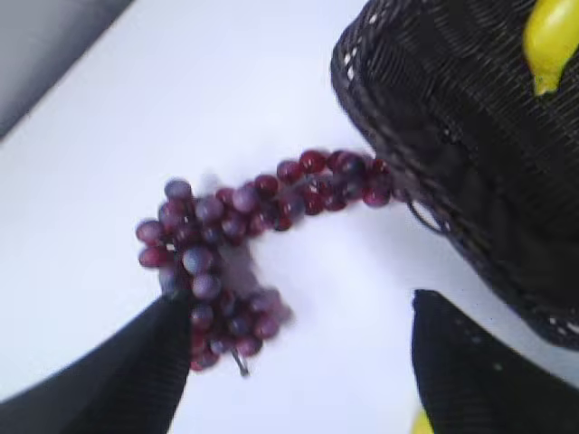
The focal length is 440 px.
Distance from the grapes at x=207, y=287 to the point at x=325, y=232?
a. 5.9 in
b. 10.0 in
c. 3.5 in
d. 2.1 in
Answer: c
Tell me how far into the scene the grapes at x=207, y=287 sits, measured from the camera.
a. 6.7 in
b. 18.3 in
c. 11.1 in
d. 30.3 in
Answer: c
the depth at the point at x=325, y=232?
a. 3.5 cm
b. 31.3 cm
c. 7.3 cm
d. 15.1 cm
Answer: b
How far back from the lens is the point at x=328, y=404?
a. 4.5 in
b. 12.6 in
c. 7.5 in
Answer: b
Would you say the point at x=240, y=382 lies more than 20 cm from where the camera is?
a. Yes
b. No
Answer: a
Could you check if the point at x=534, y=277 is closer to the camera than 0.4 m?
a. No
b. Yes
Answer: b
